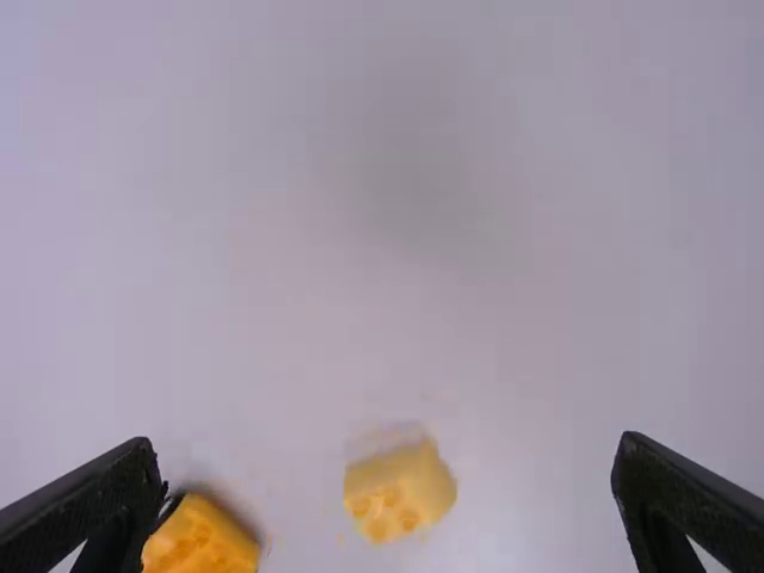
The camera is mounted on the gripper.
The small yellow block located at (401, 490) sits 128 mm from the gripper's fingertips.
